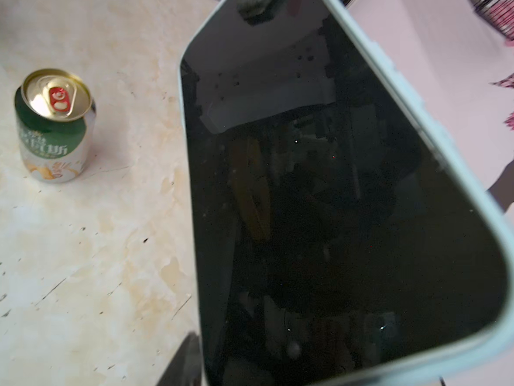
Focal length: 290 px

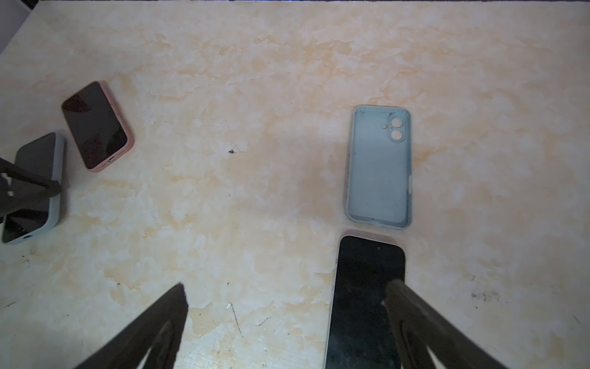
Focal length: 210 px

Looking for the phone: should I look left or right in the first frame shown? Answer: right
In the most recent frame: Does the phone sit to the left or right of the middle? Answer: left
